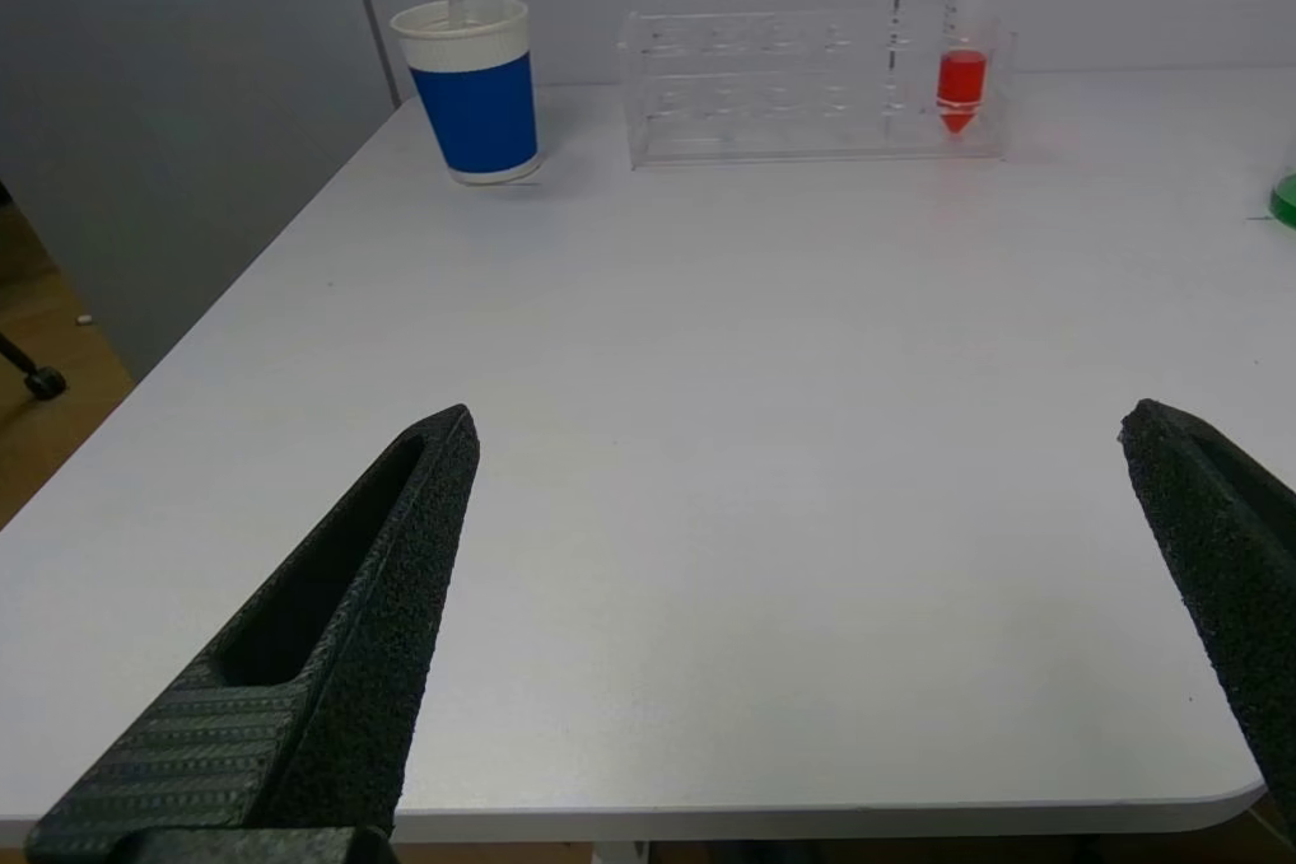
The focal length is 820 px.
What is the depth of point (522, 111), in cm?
51.5
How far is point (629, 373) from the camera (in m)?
0.367
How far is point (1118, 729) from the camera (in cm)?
23.0
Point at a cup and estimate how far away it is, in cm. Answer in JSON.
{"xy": [467, 59], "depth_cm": 47.7}
